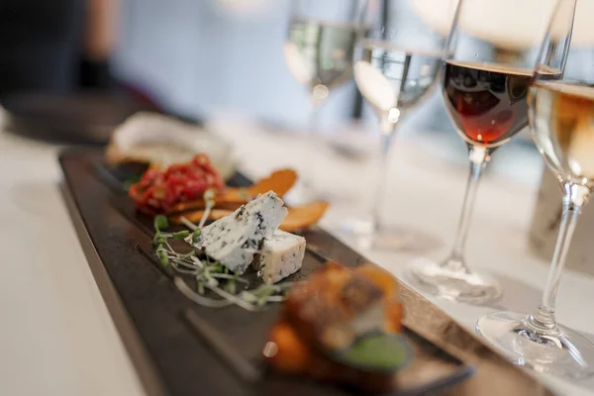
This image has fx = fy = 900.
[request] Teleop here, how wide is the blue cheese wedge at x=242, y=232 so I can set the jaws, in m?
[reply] 0.025 metres
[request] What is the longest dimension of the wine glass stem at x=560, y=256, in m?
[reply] 0.079 metres
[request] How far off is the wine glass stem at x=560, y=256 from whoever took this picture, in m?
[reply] 0.478 metres
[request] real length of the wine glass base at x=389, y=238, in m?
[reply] 0.073 metres
